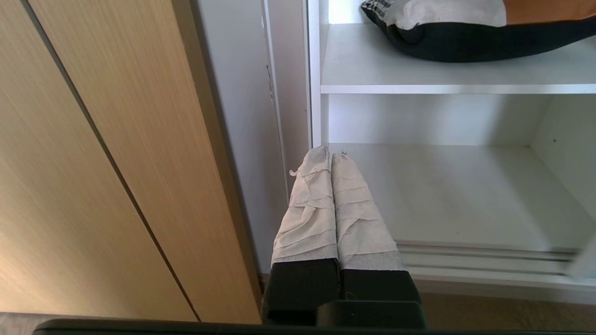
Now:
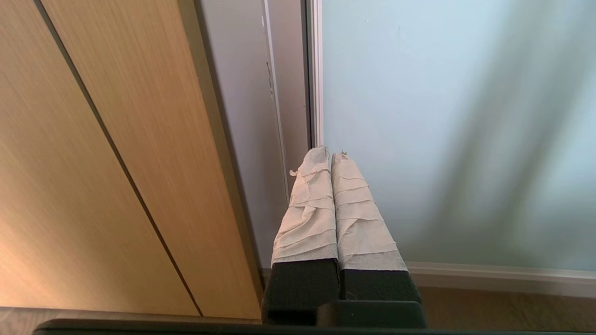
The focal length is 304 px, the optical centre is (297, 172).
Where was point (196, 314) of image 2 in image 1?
[194, 320]
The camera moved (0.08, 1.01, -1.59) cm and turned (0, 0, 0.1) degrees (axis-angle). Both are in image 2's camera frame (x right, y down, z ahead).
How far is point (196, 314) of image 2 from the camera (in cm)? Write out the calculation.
In image 1: (194, 320)
Lens distortion: small
With the camera's turn undone = (194, 320) rotated by (0, 0, -0.1) degrees = (194, 320)
Disparity in y = 320 - 314 = 6 px, too small to triangulate
Depth by eye ≈ 84.3 cm
